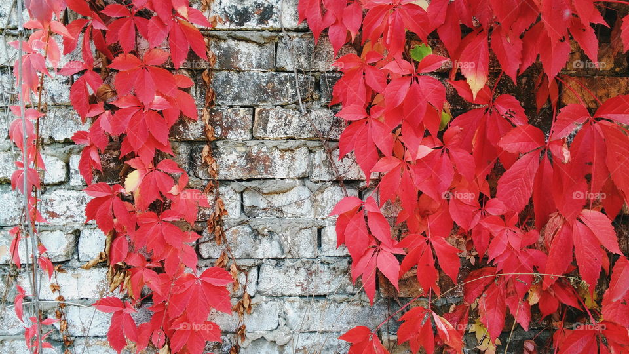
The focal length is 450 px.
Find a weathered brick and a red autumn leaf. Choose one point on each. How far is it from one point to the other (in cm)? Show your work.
Weathered brick: at (266, 240), depth ≈ 96.0 cm
Red autumn leaf: at (475, 61), depth ≈ 83.7 cm
Difference in the image plane ≈ 53.1 cm
Depth difference = 96.0 - 83.7 = 12.3 cm
Straight-line distance = sqrt(difference in the image plane^2 + depth difference^2) = sqrt(53.1^2 + 12.3^2) = 54.5 cm
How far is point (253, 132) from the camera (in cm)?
93.6
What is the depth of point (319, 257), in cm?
96.7
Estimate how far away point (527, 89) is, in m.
0.949
